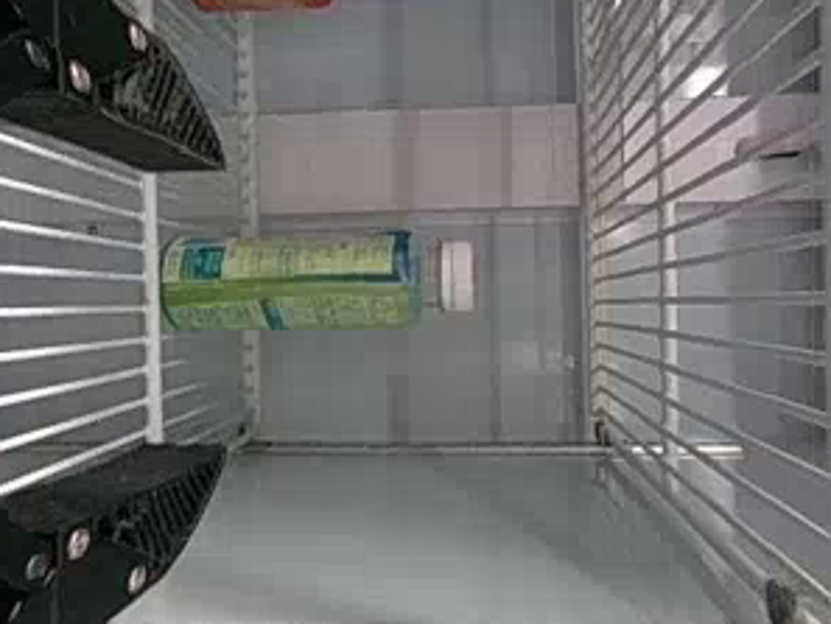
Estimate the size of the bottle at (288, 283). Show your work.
Physical size ≈ 17.2 cm
Endpoints: (164, 287), (471, 278)
Size in pixels = √((471 - 164)² + (287 - 278)²) = 307 px
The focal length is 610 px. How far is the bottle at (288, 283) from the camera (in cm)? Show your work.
Depth = focal length · physical size / size in pixels = 610 · 17.2 / 307 = 34.2 cm
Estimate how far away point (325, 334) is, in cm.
51.7
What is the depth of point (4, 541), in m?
0.099
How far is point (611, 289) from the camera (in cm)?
47.8
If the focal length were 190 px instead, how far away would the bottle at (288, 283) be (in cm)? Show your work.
Depth = focal length · physical size / size in pixels = 190 · 17.2 / 307 = 10.6 cm
